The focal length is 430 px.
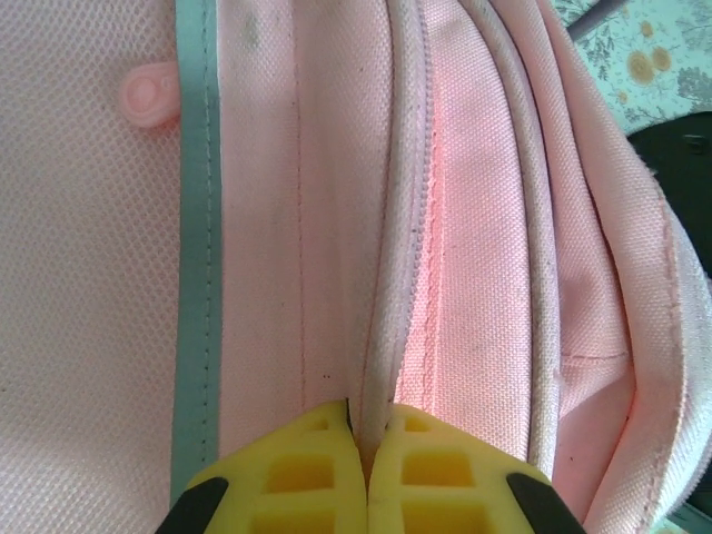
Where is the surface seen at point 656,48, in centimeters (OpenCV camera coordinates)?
(34.5, -25.5, 49.8)

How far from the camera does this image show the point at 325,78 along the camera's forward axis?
94 mm

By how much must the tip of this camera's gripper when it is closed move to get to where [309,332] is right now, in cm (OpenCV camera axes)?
(-1.3, -2.0, 0.6)

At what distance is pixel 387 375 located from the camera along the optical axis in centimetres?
7.9

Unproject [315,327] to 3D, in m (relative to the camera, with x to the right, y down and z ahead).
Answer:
(-0.010, 0.014, 0.100)

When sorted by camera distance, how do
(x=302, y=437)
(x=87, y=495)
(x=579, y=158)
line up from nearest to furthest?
(x=302, y=437), (x=87, y=495), (x=579, y=158)

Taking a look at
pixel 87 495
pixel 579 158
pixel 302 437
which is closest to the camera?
pixel 302 437

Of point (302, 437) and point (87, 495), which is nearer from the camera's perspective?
point (302, 437)

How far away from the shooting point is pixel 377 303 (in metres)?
0.081

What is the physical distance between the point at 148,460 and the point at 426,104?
0.099m

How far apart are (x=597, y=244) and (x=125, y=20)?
0.128 m

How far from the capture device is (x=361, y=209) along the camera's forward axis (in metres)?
0.086

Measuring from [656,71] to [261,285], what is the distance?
580mm

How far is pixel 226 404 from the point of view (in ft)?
0.324

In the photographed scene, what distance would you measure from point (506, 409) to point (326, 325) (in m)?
0.049

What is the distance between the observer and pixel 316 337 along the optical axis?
0.099m

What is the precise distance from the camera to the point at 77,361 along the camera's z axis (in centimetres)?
9.8

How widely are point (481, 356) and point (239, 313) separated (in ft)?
0.196

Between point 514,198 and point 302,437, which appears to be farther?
point 514,198

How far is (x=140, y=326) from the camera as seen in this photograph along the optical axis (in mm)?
99

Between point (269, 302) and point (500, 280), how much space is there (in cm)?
5.9

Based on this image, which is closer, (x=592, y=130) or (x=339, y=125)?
(x=339, y=125)

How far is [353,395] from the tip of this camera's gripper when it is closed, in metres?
0.016

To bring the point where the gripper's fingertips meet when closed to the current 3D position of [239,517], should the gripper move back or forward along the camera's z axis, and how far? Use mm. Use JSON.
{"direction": "back", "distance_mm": 39}

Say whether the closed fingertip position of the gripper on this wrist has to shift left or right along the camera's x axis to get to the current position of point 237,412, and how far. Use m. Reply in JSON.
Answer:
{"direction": "left", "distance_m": 0.030}

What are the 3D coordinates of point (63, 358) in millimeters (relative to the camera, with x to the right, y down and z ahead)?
(-67, 21, 97)

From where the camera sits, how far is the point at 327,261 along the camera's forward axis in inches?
3.91
